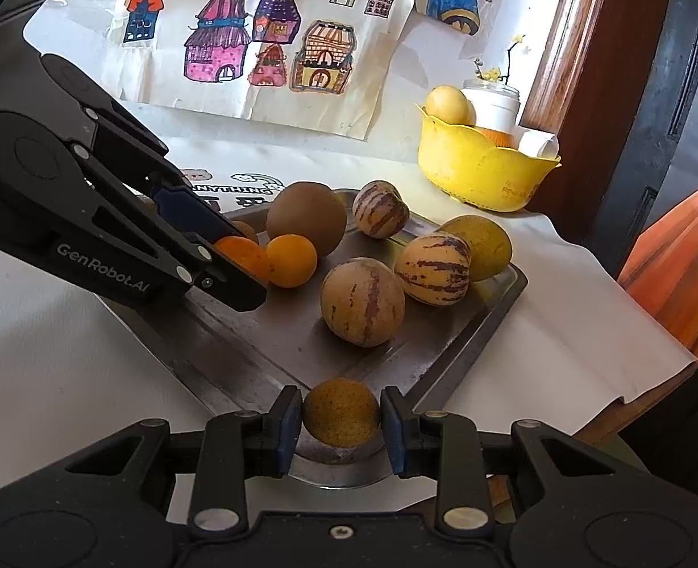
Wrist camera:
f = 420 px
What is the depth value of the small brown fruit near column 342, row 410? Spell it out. one hundred thirty-three millimetres
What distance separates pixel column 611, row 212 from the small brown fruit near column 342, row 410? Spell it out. seven hundred sixty-four millimetres
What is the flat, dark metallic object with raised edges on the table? A metal tray
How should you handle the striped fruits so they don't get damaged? Grip gently, without squeezing hard
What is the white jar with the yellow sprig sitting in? A yellow bowl with a wavy rim
